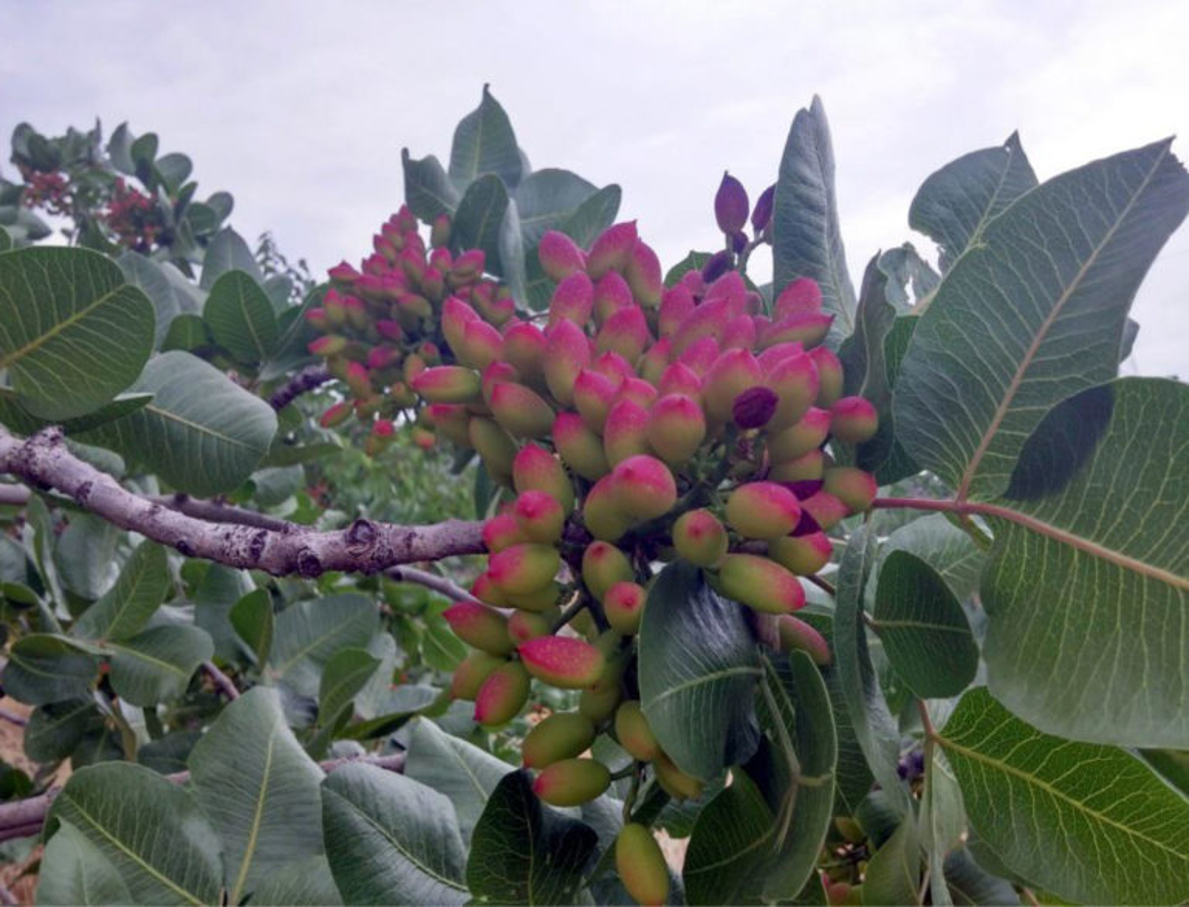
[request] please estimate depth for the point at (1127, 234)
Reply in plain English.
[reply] 33.1 centimeters or so.
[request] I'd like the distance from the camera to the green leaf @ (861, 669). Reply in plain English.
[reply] The green leaf @ (861, 669) sits about 35.1 centimeters away.
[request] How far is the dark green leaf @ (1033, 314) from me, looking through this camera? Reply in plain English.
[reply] Its depth is about 34.5 centimeters.
